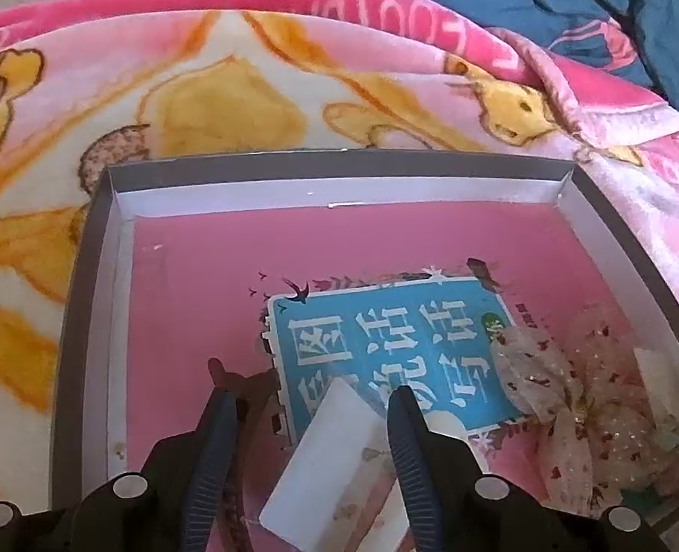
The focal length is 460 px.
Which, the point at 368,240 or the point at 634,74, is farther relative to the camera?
the point at 634,74

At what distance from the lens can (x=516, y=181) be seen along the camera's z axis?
28.8cm

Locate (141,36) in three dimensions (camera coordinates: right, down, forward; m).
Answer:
(-0.184, -0.230, 0.365)

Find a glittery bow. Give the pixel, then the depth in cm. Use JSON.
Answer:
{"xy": [573, 406], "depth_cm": 17.3}

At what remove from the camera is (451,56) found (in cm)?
40.4

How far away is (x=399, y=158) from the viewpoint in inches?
10.13

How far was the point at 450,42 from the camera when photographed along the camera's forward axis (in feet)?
1.315

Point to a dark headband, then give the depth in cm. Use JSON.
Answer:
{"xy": [243, 532], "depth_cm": 12.6}

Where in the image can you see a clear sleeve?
[333, 487]

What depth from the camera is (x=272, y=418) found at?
0.579 feet

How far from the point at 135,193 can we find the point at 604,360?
250mm

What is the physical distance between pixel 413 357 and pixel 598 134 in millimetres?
331

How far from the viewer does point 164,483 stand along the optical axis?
7.6 cm

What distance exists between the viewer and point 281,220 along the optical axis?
0.826ft

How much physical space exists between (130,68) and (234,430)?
367mm

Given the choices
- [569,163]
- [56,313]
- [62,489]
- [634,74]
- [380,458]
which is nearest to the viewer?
[62,489]

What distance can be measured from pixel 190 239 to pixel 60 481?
0.145 m

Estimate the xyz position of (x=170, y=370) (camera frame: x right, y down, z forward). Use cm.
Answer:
(-7.2, 4.1, 18.5)

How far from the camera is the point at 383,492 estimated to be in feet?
0.514

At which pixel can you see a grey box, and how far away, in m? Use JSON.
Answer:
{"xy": [88, 292], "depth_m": 0.175}

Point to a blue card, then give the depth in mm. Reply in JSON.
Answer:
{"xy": [386, 360], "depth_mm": 202}

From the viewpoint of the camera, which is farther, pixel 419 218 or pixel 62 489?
pixel 419 218
